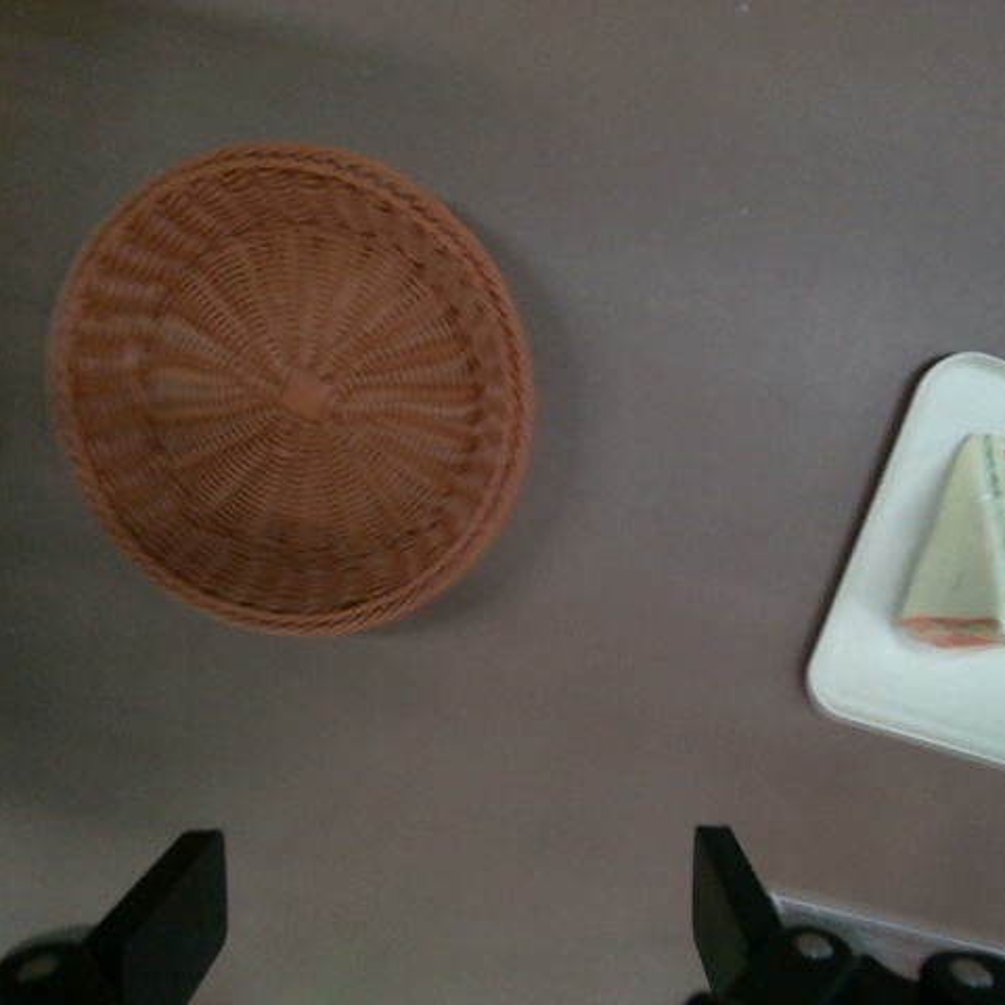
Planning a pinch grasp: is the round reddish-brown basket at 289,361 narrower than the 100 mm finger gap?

no

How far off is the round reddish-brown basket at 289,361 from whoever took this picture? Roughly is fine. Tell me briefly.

Measured from the camera, the round reddish-brown basket at 289,361 is 0.52 m away.

